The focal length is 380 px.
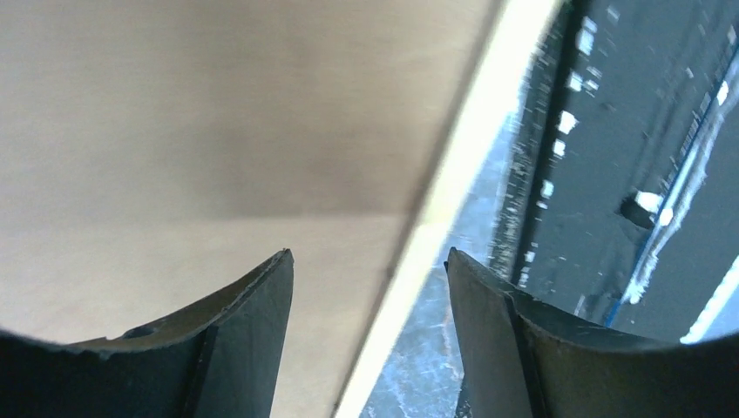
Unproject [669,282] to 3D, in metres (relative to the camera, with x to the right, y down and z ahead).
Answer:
(0.164, 0.040, 0.209)

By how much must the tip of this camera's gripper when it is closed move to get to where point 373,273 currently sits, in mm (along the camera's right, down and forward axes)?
(1, 16, 53)

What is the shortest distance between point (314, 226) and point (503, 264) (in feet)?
0.337

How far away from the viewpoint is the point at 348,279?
204 millimetres

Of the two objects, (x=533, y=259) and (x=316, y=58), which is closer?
(x=316, y=58)

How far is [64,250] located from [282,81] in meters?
0.145

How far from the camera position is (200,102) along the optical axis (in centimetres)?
14.8

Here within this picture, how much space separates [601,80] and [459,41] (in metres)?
0.061

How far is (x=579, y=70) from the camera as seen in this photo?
14.8cm

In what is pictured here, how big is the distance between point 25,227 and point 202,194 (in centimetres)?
9.1

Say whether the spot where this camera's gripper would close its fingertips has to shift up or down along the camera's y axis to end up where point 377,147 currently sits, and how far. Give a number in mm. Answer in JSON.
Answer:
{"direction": "up", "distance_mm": 45}

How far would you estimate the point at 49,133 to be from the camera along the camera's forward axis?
0.506 ft

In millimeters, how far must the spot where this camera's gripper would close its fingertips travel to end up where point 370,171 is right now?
40

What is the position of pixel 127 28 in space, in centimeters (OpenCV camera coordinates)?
(-8.9, -6.5, 13.3)

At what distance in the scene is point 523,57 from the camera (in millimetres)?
144

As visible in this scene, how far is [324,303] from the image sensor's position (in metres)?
0.213

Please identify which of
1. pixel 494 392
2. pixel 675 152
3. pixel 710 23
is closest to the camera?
pixel 494 392

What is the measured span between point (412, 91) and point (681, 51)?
105 millimetres

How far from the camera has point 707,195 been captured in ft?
0.583

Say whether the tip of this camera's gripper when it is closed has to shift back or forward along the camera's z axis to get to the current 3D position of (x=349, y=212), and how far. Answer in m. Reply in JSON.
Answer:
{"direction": "forward", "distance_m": 0.030}

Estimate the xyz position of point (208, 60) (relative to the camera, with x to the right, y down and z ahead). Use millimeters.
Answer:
(-62, -56, 139)

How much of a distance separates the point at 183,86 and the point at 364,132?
0.072 meters

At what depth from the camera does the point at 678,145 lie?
16.6cm

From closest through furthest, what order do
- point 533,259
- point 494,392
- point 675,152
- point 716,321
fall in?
point 494,392 → point 675,152 → point 533,259 → point 716,321

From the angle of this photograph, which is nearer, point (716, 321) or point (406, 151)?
point (406, 151)

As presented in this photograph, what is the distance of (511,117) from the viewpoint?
0.520 feet

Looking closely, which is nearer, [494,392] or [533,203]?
[494,392]
